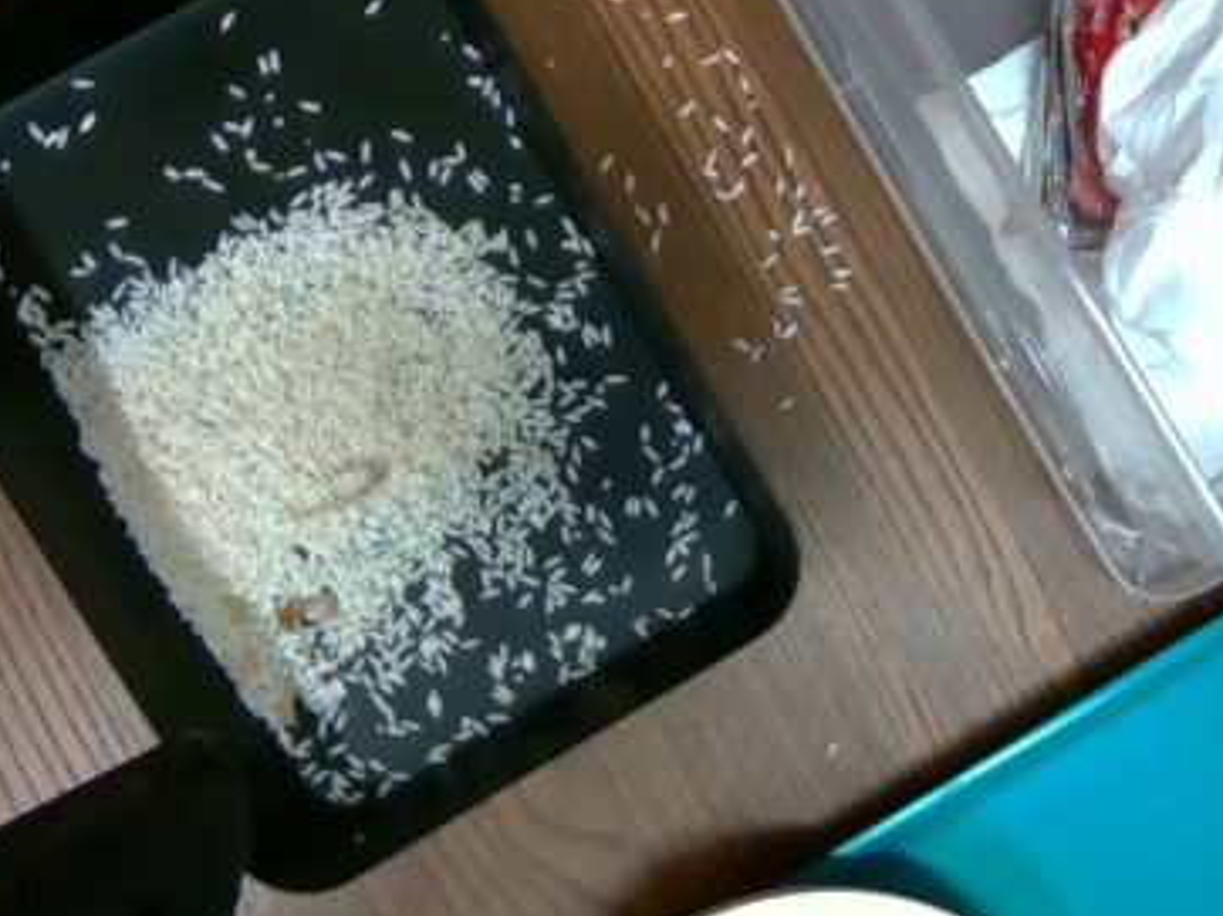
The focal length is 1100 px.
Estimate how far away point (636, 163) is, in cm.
35.8
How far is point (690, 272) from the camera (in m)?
0.36
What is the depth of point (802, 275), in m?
0.36
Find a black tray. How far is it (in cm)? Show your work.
Position in the image: (113, 5)
Edges: (23, 516), (583, 182)
Size in pixels = sqrt((583 - 23)**2 + (516 - 182)**2) = 652 px
Physical size ~ 19.4 cm
Depth = focal length * physical size / size in pixels = 1100 * 19.4 / 652 = 32.7 cm
